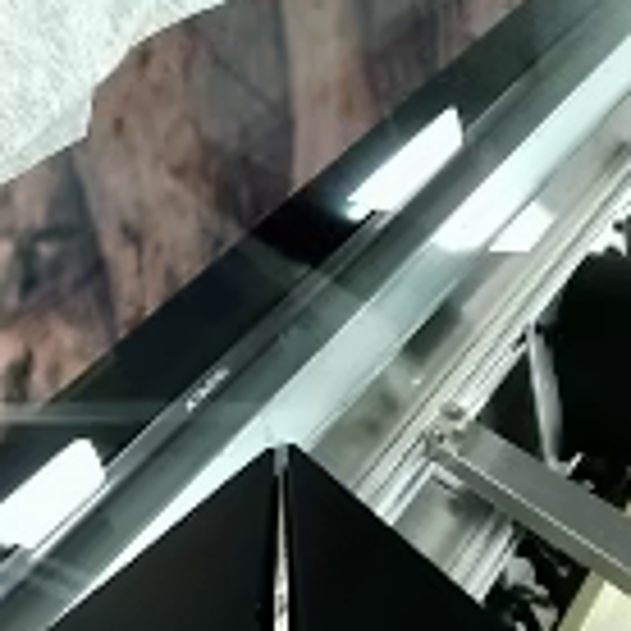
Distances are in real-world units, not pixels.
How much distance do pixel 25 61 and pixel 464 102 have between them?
13.35 inches

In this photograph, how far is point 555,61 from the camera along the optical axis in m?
0.725

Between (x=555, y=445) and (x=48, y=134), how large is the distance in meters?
0.468

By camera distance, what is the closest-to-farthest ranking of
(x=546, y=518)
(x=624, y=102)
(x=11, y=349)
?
(x=11, y=349) → (x=546, y=518) → (x=624, y=102)

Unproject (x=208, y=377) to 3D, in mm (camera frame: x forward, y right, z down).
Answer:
(493, -48, 28)

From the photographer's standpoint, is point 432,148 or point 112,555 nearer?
point 112,555

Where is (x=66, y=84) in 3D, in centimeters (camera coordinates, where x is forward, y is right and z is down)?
(37.2, -8.5, -7.9)

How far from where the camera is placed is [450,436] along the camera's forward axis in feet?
1.971

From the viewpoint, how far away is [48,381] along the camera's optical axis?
41.4 cm

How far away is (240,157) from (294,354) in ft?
0.335

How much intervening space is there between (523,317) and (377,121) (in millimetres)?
180

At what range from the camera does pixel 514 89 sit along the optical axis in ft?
2.262

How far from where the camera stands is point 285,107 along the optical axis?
1.643 feet

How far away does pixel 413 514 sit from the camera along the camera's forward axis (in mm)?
620

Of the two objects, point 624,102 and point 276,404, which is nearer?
point 276,404

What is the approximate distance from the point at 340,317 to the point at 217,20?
168mm

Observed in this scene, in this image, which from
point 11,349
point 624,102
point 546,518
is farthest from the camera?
point 624,102

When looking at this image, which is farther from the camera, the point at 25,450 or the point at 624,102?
the point at 624,102

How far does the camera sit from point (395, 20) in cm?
56.2

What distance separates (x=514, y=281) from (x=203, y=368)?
0.928 ft

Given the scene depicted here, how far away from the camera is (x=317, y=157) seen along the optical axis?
530 millimetres

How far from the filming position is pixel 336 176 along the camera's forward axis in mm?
546

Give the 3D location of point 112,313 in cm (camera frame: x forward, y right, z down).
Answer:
(43.5, -8.1, -0.1)
